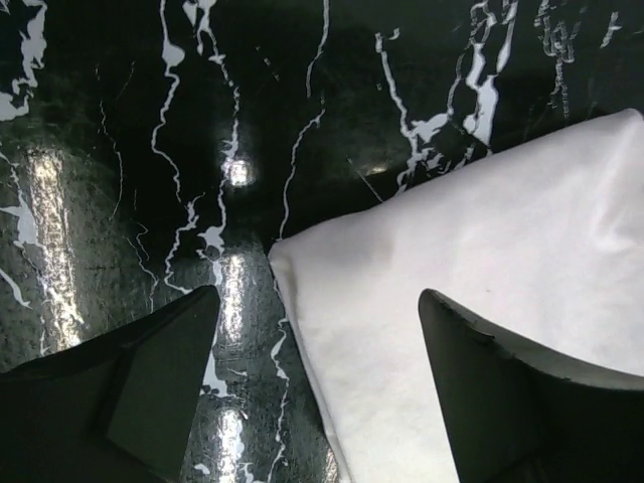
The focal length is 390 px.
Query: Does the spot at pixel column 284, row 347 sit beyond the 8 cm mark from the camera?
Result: yes
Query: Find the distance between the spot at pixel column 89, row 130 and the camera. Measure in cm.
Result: 13.4 cm
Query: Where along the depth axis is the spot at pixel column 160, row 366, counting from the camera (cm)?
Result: 9.7 cm
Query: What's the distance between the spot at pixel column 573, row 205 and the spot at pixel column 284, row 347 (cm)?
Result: 16.5 cm
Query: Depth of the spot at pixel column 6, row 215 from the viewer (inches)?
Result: 5.3 in
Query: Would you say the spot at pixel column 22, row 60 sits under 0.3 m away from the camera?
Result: yes
